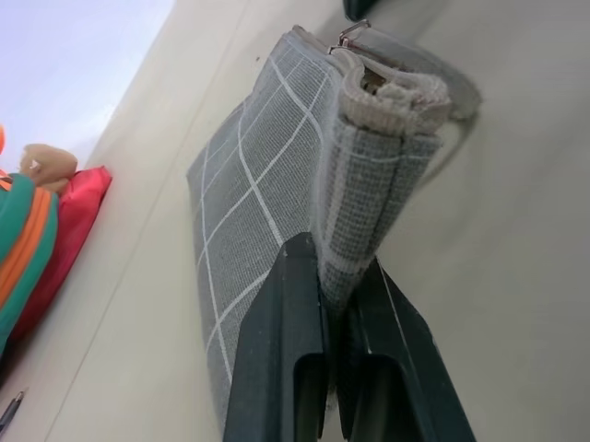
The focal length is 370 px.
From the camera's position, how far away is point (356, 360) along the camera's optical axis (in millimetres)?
59

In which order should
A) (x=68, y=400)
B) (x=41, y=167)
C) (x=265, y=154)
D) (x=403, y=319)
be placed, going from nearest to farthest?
(x=403, y=319), (x=265, y=154), (x=68, y=400), (x=41, y=167)

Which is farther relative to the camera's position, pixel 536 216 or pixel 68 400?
pixel 68 400

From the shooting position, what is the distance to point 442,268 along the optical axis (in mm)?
108

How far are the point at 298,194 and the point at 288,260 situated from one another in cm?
5.0

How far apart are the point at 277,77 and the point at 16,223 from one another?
0.986 ft

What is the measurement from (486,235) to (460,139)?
0.128 ft

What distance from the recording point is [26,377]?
1.098 feet

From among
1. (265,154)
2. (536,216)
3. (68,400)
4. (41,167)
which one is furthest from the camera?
(41,167)

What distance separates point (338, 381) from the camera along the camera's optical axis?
65 mm

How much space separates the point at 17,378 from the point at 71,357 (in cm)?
11.4

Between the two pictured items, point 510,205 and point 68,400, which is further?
point 68,400

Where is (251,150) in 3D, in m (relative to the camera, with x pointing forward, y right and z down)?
(0.160, -0.017, -0.032)

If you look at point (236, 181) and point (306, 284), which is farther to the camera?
point (236, 181)

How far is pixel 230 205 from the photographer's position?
15.9 cm

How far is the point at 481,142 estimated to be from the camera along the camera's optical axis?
0.400 ft

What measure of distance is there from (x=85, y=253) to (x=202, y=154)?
0.649ft

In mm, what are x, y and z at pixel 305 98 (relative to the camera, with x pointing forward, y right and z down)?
(134, 6, -46)

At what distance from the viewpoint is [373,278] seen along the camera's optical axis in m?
0.067

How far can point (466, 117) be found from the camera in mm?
129

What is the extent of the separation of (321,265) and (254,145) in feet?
0.340

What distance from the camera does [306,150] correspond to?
12.3 cm

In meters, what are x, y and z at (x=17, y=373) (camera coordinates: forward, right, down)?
(0.355, -0.266, 0.148)
